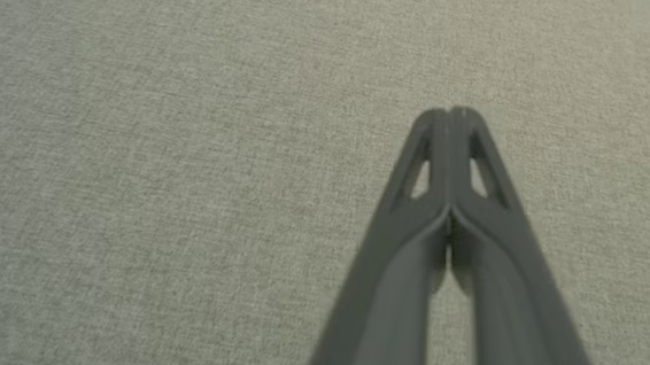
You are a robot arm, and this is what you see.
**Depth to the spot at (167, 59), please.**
Approx. 26.6 centimetres.

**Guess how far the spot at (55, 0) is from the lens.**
Approx. 28.6 centimetres.

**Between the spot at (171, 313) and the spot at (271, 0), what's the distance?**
Approx. 17.9 centimetres.

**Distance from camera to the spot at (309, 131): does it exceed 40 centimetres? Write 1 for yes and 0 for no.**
0

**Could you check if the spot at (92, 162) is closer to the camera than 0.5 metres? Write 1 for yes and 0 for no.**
1

